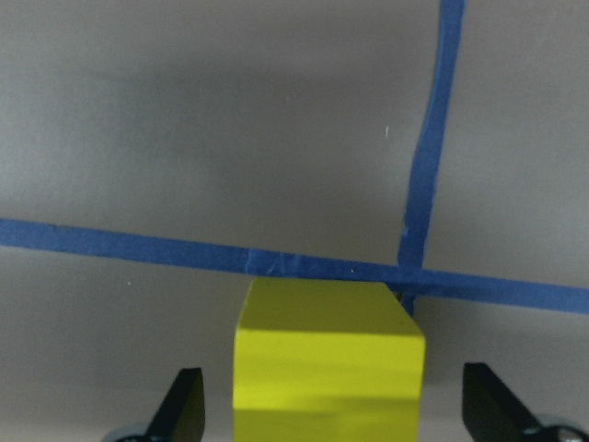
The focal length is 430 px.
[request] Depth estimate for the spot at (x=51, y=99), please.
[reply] 15.4 cm.
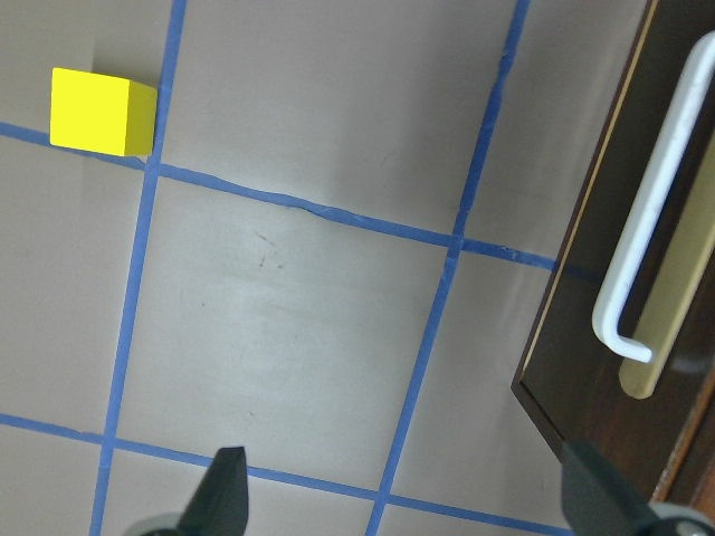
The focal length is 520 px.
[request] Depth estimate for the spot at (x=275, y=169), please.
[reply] 39.8 cm.
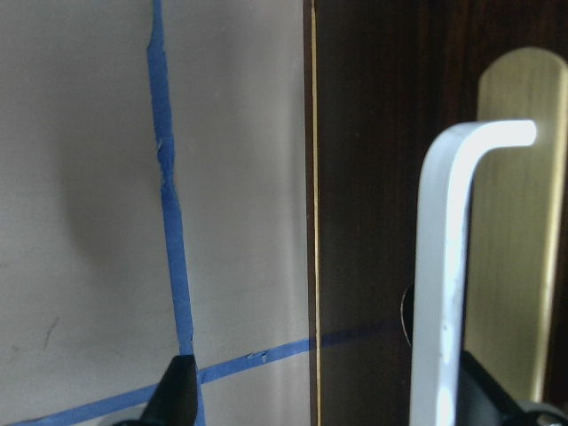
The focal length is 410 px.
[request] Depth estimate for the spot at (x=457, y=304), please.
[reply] 12.7 cm.
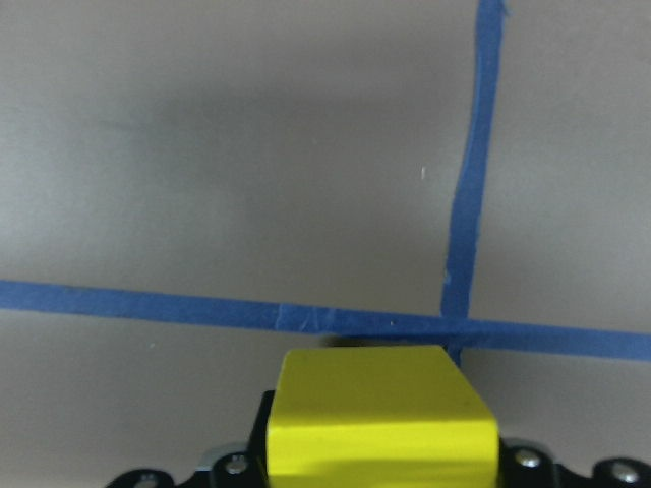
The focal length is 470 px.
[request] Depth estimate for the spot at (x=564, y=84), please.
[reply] 17.6 cm.
